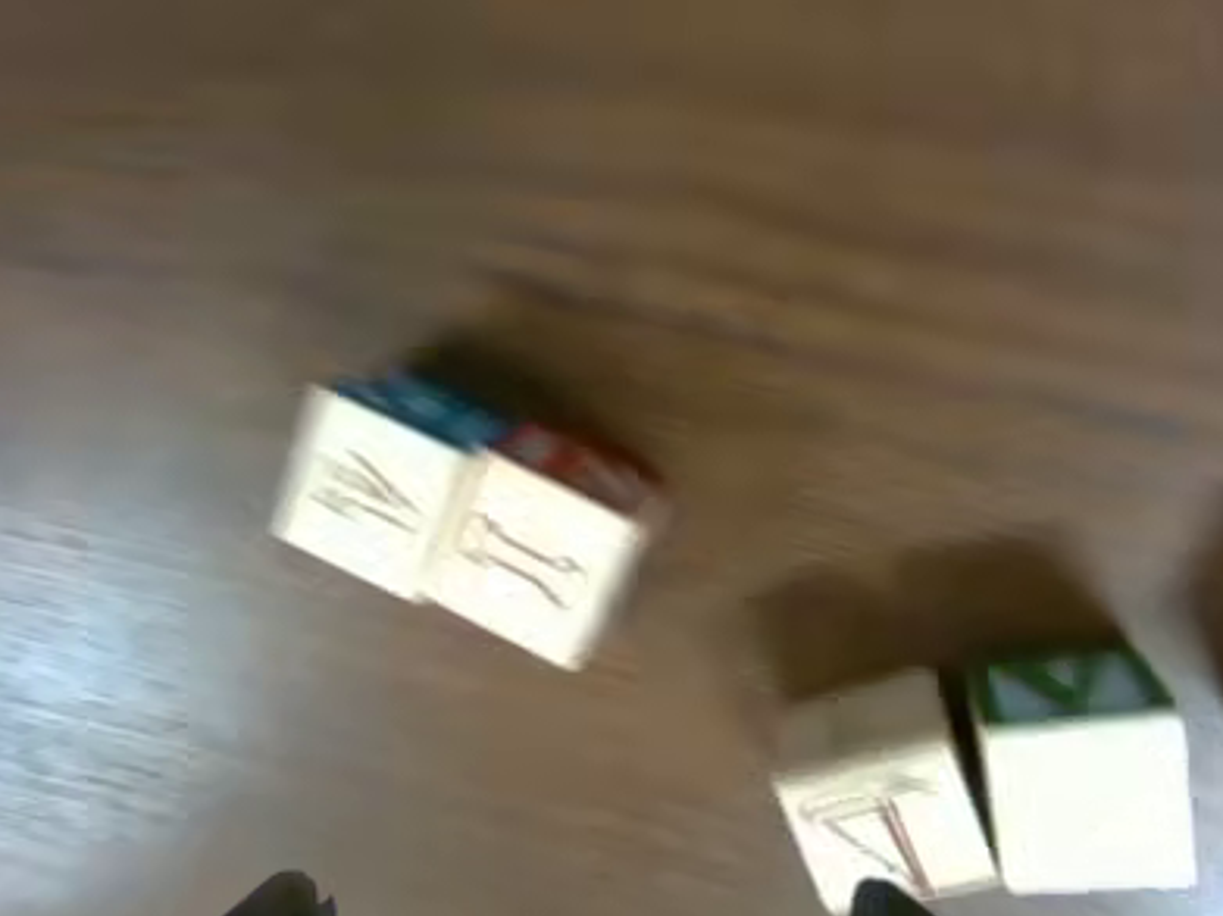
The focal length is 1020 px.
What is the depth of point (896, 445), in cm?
18.4
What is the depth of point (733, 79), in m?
0.174
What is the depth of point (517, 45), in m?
0.181
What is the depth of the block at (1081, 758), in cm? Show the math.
Real span ≈ 4.0 cm
Edges: (1073, 653), (1093, 890)
Apparent span = sqrt((1093 - 1073)^2 + (890 - 653)^2) = 238 px
Distance from the camera = focal length * real span / apparent span = 1020 * 4.0 / 238 = 17.1 cm
